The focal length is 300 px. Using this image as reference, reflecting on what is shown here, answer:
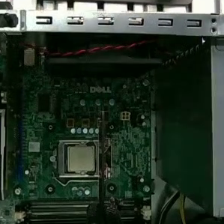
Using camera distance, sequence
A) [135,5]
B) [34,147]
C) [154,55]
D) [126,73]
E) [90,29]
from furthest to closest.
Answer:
[135,5] → [34,147] → [126,73] → [154,55] → [90,29]

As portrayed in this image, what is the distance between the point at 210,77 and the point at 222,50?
24 mm

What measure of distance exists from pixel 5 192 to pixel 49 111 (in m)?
0.111

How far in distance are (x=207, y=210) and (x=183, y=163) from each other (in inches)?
2.38

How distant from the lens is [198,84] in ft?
0.869

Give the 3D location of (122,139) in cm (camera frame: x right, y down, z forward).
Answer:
(1.2, 3.4, 37.5)

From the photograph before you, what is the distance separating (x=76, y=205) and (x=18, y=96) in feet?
0.488

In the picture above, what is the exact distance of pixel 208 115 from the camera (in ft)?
0.811

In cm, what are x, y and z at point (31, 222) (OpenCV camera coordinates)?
(-9.6, 13.1, 34.8)

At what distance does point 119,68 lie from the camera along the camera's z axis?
0.272 metres

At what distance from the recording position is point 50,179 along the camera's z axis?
360 millimetres

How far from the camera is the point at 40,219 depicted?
353 mm

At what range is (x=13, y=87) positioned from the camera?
1.012 ft

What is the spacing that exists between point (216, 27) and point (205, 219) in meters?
0.270

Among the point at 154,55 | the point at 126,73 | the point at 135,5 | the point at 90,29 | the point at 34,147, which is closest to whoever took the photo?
the point at 90,29

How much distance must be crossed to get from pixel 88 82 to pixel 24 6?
128mm

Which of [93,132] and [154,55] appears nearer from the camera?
[154,55]

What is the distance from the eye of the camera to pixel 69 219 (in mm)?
359

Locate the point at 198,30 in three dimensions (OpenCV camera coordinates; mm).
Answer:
(64, -61, 226)

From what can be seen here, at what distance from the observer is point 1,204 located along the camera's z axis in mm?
350

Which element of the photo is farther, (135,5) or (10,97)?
(135,5)

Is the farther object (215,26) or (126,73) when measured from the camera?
(126,73)

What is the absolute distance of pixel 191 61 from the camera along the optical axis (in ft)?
0.911
